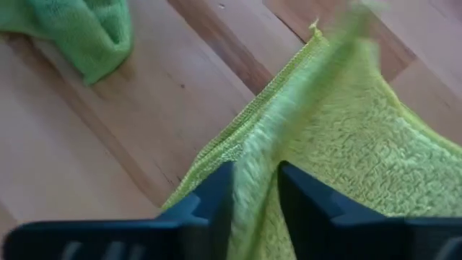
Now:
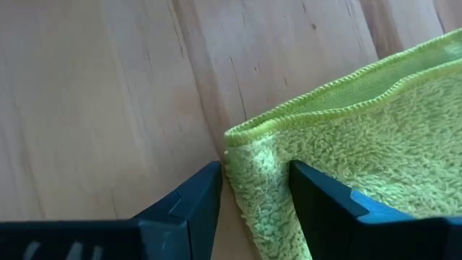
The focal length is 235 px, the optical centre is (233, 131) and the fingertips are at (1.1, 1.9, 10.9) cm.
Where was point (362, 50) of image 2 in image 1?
[236, 89]
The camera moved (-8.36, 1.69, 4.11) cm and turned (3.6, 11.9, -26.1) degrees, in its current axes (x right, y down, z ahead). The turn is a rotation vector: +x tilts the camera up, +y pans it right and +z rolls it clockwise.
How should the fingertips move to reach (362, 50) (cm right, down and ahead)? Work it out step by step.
Same point in image 1: (236, 89)
Lens distortion: small
Corrected for the turn = (236, 89) rotated by (-3.6, -11.9, 26.1) degrees = (204, 98)
Disparity in x = 204 - 362 = -158 px
Pixels from centre = 204 - 233 = -29 px
Depth = (focal length * move right - pixels from centre * move ahead) / disparity = (235 * (-8.36) - (-29) * 4.11) / (-158) = (-1964.6 - (-119.19)) / (-158) = -1845.41 / (-158) = 11.7 cm
Right of the camera = (x - centre x) * depth / focal length = (362 - 233) * 11.7 / 235 = 6.4 cm
Down from the camera = (y - centre y) * depth / focal length = (50 - 131) * 11.7 / 235 = -4.0 cm
Offset = (right, down, depth) - fingertips = (6.4, -4.0, 11.7) - (1.1, 1.9, 10.9) = (5.3, -5.9, 0.8) cm
Between the fingers? no
